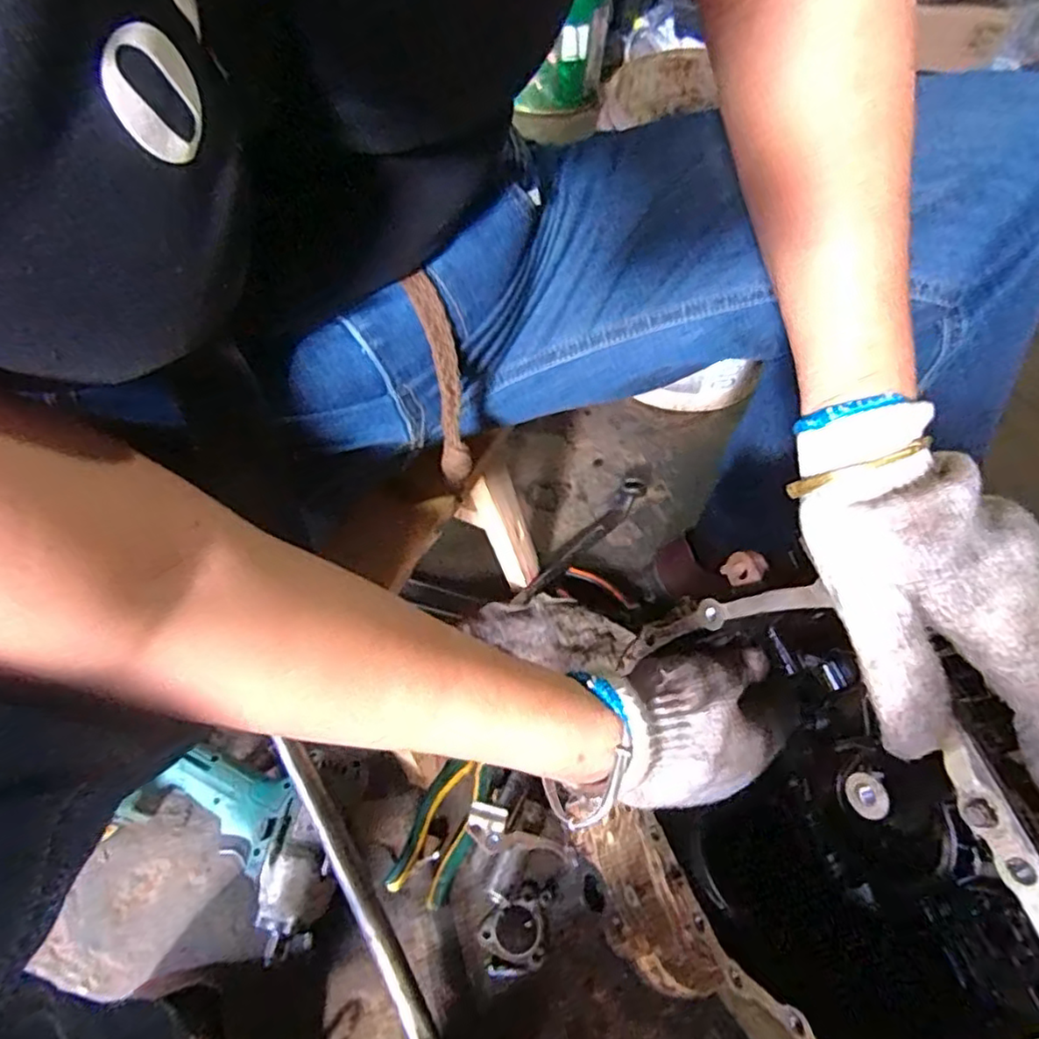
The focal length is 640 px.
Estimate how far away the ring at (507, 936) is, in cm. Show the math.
Endpoints: (513, 898), (512, 977)
Physical span ≈ 6.0 cm
Span in the image = √((513 - 512)² + (977 - 898)²) = 79 px
Depth = focal length × physical span / span in the image = 640 × 6.0 / 79 = 48.6 cm
